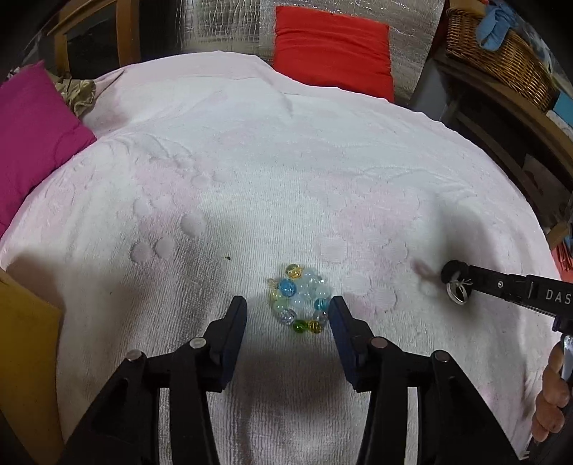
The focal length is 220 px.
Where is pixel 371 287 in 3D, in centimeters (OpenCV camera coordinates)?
(5.5, 2.6, 13.2)

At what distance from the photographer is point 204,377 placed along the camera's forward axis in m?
0.063

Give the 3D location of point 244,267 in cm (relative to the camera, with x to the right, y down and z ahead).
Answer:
(-2.6, 1.3, 13.6)

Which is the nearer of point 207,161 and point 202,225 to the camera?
point 202,225

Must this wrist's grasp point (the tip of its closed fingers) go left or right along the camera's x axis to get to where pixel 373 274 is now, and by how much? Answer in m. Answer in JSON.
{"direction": "right", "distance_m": 0.058}

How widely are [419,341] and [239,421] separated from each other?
0.114 meters

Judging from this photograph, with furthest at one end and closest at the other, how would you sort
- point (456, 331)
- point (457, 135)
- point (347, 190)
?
point (457, 135) → point (347, 190) → point (456, 331)

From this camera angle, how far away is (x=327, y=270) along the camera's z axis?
0.453ft

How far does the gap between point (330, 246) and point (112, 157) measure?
259 mm

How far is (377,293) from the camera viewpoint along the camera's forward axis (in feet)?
0.426

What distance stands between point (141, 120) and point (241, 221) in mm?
351

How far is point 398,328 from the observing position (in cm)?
11.6

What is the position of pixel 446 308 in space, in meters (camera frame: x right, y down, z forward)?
(0.114, 0.045, 0.122)

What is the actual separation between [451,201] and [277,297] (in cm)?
20.9

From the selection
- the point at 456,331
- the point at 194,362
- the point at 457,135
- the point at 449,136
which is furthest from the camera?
the point at 457,135

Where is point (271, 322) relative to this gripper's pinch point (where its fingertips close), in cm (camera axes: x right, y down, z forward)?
(-0.8, 0.8, -1.3)

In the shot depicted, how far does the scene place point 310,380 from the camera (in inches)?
3.92

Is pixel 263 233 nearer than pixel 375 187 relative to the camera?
Yes

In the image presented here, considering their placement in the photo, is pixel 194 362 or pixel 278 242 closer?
pixel 194 362

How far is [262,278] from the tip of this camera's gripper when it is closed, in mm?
21

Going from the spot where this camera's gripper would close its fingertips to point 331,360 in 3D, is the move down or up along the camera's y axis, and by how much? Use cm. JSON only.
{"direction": "down", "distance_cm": 2.8}

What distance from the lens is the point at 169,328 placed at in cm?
10.5

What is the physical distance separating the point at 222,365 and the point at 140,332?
68mm

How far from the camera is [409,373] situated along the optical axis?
59mm

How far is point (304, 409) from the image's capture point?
0.089 m

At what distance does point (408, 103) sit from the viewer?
716mm

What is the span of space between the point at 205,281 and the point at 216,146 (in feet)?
0.482
